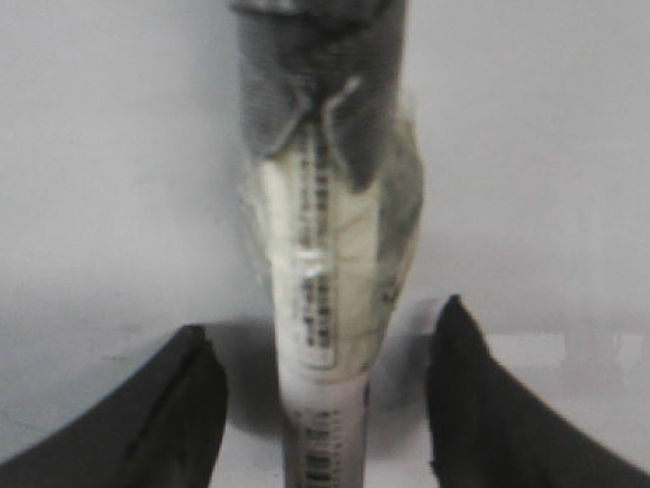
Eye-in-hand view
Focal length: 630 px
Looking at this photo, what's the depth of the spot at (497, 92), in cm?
10.2cm
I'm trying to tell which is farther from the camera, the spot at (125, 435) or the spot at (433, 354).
The spot at (433, 354)
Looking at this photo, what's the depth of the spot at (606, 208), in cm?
11.4cm
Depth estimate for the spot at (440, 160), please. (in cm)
10.7cm
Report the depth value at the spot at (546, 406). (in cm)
9.2cm
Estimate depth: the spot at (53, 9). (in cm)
9.2cm
